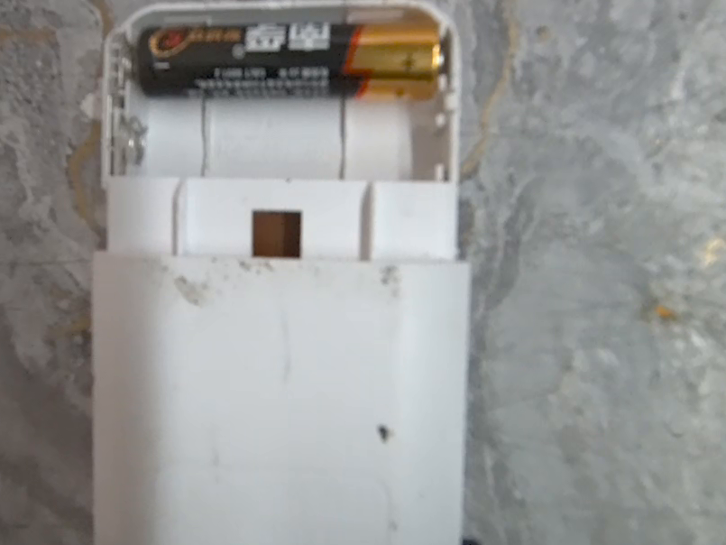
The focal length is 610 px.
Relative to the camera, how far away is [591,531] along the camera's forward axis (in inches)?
4.04

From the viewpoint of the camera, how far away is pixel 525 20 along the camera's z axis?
96mm

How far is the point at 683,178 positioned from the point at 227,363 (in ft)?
0.235

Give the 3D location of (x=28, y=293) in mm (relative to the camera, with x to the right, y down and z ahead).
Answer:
(-59, 4, 99)

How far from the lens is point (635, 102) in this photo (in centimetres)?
9.7

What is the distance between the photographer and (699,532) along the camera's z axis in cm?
10.3

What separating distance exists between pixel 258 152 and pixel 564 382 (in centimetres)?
5.8

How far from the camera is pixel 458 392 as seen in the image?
88 millimetres

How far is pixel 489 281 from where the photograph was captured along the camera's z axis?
0.326ft

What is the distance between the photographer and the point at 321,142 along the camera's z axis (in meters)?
0.091

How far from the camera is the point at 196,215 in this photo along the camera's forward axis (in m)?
0.084

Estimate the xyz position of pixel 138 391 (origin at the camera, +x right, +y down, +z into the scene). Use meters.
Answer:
(-0.032, 0.015, 0.082)

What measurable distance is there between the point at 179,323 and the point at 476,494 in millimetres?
54

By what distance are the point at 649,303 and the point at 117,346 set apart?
0.079 m

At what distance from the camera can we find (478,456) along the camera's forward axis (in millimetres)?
102

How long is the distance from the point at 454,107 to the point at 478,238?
0.067ft

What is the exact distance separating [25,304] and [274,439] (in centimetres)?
5.2

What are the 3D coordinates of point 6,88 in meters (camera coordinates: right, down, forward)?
(-0.062, -0.030, 0.096)
